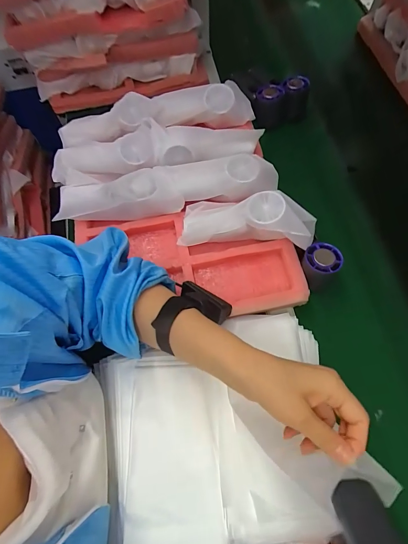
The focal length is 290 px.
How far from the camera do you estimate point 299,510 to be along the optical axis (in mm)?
331

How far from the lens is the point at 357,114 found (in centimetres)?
92.0

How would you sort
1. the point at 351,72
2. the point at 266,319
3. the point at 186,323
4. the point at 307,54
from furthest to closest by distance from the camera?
the point at 307,54
the point at 351,72
the point at 266,319
the point at 186,323

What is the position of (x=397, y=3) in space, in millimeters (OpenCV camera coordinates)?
(417, -577, 633)

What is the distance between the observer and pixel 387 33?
669 millimetres

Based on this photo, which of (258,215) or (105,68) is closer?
(258,215)

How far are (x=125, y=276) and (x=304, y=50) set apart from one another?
1.34m

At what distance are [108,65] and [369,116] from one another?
0.76 m

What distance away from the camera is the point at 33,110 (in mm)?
768

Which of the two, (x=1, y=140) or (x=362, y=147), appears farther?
(x=362, y=147)

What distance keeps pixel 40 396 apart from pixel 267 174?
41.1 centimetres

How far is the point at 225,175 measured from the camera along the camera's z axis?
1.491 ft

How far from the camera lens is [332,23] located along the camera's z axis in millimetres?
1043

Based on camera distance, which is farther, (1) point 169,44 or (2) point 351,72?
(2) point 351,72

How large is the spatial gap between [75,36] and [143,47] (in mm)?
120

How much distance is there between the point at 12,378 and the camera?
20.9 cm

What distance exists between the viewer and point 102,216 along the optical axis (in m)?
0.47

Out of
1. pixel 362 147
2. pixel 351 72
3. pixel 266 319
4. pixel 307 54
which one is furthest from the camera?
pixel 307 54

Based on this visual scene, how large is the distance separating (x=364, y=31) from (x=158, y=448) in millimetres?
989

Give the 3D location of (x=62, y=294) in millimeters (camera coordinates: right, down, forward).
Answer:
(-128, 20, 266)

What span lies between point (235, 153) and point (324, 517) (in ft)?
1.64

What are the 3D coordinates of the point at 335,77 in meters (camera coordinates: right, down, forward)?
(0.408, -0.605, 0.913)

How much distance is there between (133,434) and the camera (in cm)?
35.1
